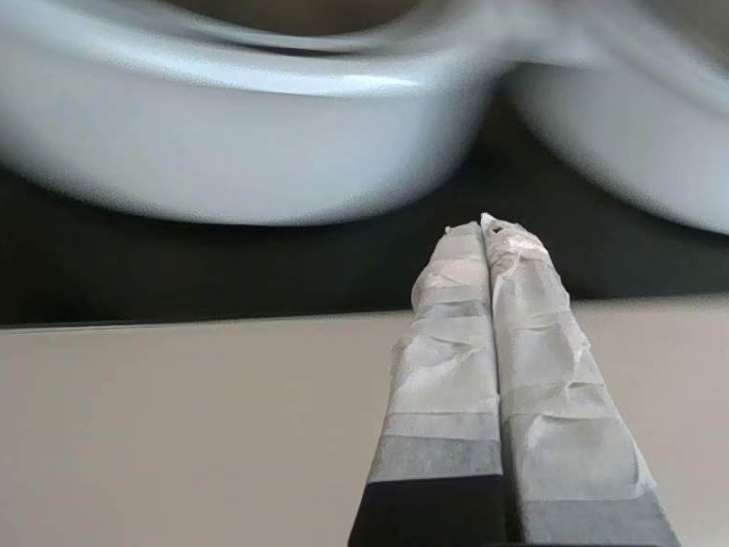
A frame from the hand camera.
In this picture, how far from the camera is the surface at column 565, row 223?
about 0.427 m
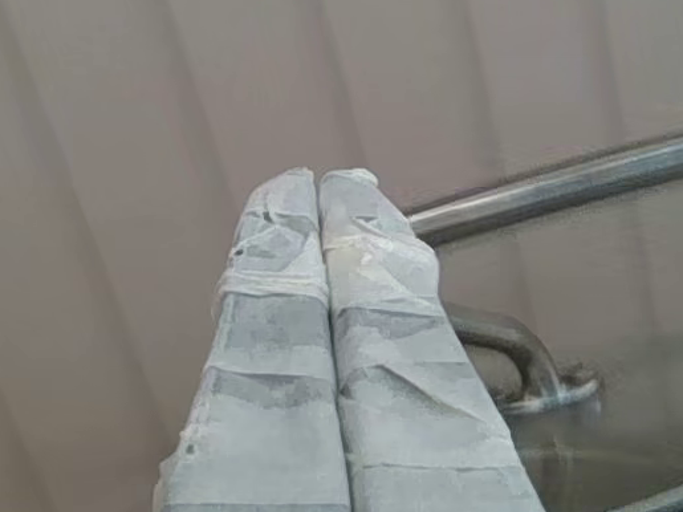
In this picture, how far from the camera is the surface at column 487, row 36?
about 0.444 m
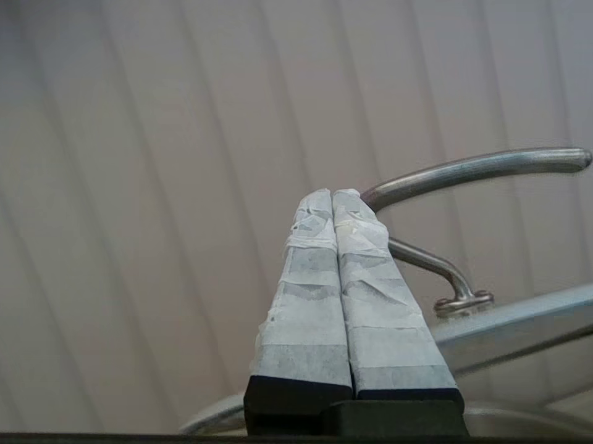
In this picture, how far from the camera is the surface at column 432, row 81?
about 0.406 m
